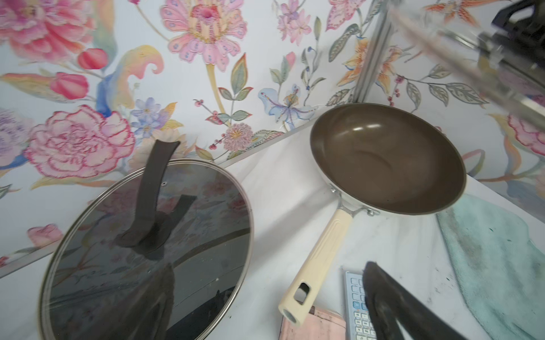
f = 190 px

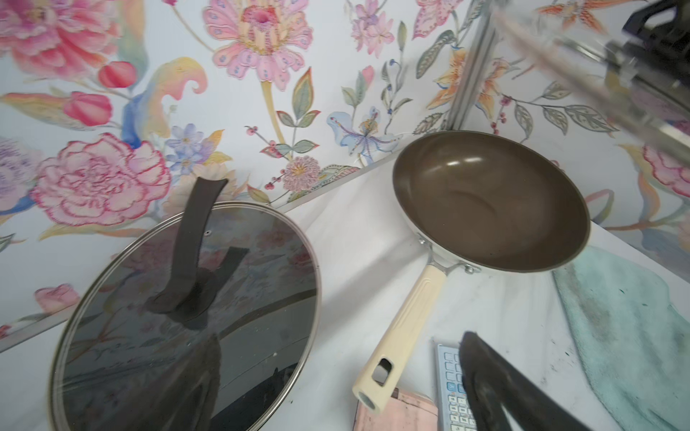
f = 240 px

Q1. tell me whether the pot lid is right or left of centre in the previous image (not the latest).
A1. left

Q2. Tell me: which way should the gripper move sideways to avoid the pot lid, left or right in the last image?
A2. right

